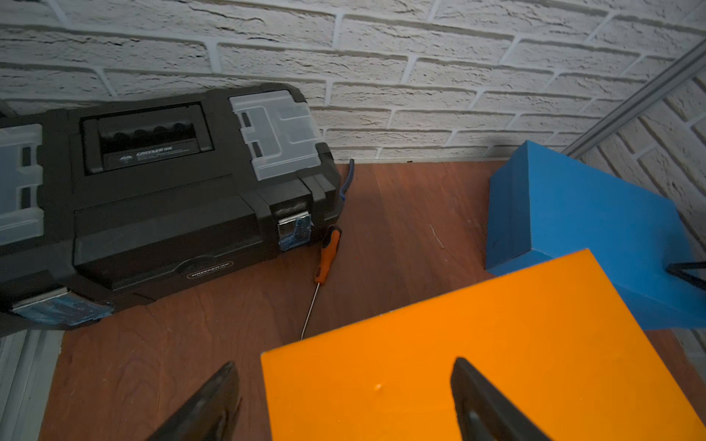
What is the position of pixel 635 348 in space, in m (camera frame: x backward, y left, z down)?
(-0.217, -0.253, 0.102)

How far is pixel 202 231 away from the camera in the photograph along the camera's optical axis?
0.872 ft

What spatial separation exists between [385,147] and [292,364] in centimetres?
49.0

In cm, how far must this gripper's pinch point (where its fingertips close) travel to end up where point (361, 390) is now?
9.0

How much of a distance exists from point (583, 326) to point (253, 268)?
1.378 ft

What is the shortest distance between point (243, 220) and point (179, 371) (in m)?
0.235

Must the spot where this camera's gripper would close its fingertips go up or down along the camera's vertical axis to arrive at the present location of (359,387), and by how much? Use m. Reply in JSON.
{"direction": "down", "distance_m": 0.053}

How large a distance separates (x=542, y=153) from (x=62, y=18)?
0.758m

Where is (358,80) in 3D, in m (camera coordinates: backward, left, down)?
(-0.416, -0.016, -0.227)

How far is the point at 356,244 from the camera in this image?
0.476m

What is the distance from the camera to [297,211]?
12.61 inches

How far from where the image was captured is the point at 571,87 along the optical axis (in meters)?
0.523

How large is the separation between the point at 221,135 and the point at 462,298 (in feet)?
1.004

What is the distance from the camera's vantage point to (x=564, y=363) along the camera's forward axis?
201mm

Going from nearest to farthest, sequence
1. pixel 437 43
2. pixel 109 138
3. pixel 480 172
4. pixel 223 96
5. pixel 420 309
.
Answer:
pixel 420 309, pixel 109 138, pixel 223 96, pixel 437 43, pixel 480 172

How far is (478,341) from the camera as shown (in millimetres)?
195

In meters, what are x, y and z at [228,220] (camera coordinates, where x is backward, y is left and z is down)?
(-0.271, 0.132, -0.004)

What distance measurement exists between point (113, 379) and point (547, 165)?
0.789 meters

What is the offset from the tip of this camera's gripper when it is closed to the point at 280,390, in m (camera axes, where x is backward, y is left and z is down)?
(-0.063, 0.044, 0.049)

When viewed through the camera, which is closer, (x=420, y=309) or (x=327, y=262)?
(x=420, y=309)

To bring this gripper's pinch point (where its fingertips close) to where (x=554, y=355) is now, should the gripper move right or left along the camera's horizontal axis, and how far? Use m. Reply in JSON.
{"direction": "right", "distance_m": 0.169}

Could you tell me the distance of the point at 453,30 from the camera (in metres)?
0.382

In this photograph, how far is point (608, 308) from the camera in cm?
22.7

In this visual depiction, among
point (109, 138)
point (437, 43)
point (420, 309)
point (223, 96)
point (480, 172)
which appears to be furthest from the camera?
point (480, 172)

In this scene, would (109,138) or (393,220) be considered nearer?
(109,138)

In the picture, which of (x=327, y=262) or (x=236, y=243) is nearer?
(x=236, y=243)

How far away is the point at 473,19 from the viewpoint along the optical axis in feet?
1.227
